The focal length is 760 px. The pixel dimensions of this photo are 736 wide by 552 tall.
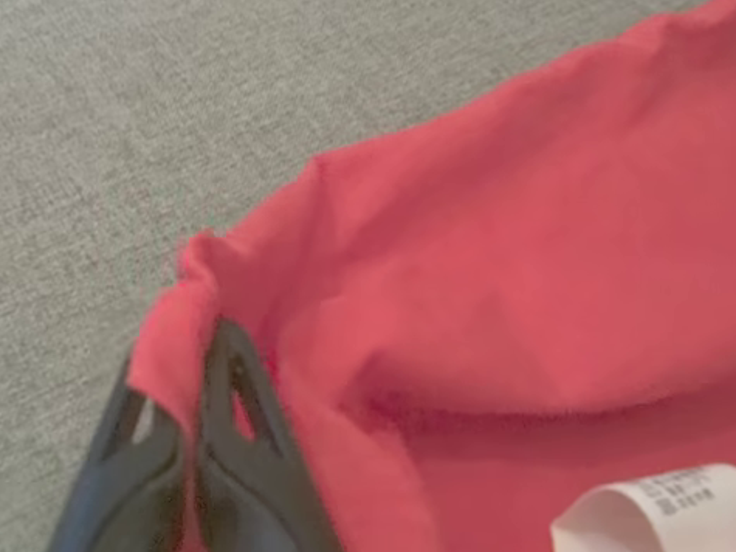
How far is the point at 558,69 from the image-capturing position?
185 millimetres

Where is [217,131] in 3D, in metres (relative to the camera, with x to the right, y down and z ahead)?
(-0.033, -0.033, 0.168)

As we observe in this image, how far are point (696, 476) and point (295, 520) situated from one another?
8.6 centimetres

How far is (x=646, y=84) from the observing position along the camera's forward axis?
0.193 meters

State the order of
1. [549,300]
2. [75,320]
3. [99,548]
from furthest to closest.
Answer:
[549,300], [75,320], [99,548]

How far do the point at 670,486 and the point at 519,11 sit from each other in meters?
0.128

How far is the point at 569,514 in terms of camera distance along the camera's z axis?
0.134 metres

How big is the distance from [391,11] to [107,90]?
77 mm

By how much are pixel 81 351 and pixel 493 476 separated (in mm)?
77

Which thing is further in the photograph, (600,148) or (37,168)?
(600,148)

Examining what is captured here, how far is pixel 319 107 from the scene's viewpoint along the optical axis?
0.583ft

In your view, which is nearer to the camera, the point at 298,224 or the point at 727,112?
the point at 298,224

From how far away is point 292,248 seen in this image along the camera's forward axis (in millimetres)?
139

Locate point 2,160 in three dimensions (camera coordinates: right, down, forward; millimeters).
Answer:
(-79, -26, 153)

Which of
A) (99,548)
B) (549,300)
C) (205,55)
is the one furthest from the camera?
(205,55)

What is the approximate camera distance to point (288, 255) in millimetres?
138

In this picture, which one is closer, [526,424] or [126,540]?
[126,540]

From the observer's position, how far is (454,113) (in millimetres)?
172

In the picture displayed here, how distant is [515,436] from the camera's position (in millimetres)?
143

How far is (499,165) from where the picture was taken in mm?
173

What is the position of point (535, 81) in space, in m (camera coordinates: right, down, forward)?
(0.036, -0.043, 0.181)
